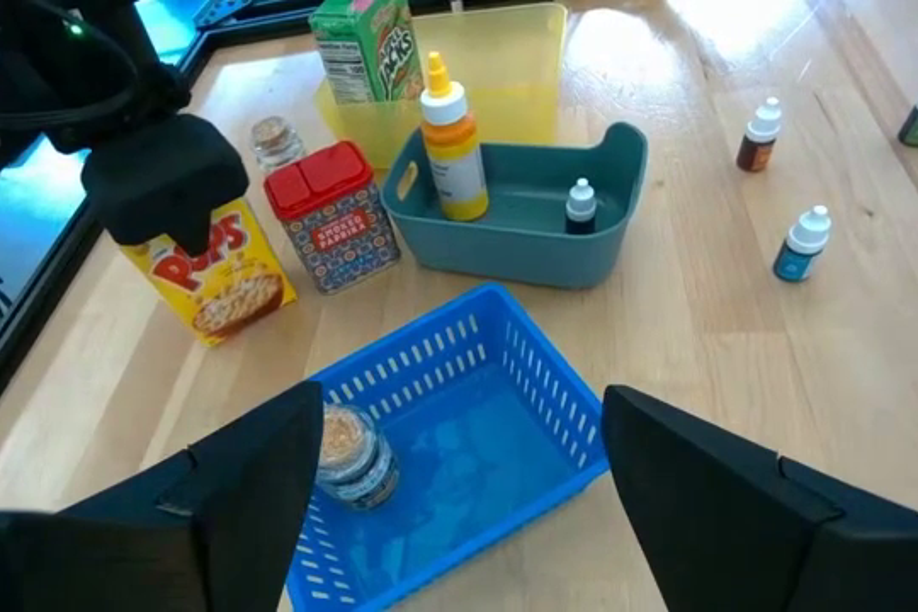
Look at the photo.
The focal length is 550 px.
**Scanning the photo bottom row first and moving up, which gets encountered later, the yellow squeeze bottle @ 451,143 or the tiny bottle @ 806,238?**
the yellow squeeze bottle

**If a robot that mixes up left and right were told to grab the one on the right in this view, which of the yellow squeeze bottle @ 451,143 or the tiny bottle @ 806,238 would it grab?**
the yellow squeeze bottle

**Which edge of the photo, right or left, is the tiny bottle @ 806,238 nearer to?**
right

